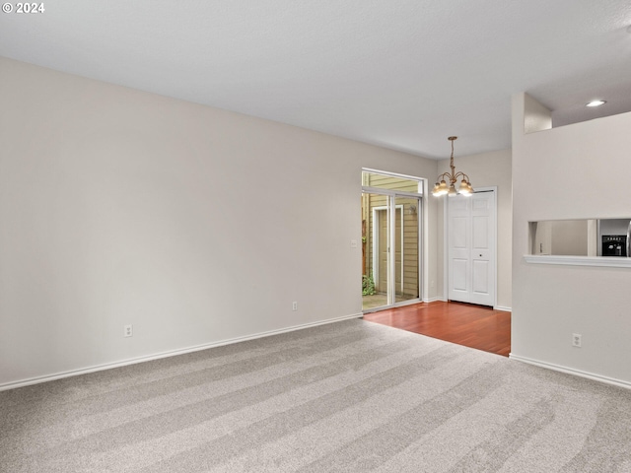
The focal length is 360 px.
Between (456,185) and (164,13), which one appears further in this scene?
(456,185)

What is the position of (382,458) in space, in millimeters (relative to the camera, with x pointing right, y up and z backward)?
(389, -1300, -2080)

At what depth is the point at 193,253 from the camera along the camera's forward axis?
13.1 ft

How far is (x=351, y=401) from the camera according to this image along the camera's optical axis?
9.14 ft

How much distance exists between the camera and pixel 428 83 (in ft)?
11.5

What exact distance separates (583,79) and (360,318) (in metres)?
3.99

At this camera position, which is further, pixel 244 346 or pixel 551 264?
pixel 244 346

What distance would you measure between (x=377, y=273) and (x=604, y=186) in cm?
380

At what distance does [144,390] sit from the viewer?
3.00 m

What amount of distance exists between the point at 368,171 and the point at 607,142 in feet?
10.8

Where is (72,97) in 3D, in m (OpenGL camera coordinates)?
(-2.26, 1.30, -3.30)

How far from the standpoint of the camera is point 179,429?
2.40 metres

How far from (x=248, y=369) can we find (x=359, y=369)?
42.4 inches

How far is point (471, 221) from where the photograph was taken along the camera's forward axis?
6617 mm

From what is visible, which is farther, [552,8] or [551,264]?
[551,264]

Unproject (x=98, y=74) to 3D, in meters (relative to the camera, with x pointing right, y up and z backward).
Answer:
(-2.02, 1.51, -3.30)

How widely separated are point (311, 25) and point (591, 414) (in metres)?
3.45

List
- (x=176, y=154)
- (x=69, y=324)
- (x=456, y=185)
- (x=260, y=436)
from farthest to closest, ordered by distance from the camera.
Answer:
(x=456, y=185) → (x=176, y=154) → (x=69, y=324) → (x=260, y=436)

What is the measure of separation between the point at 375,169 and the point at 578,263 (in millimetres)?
3288

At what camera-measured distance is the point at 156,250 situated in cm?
375

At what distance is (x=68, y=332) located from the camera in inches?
128

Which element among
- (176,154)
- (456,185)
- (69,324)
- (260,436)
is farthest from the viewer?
(456,185)

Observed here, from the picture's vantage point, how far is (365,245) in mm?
6516
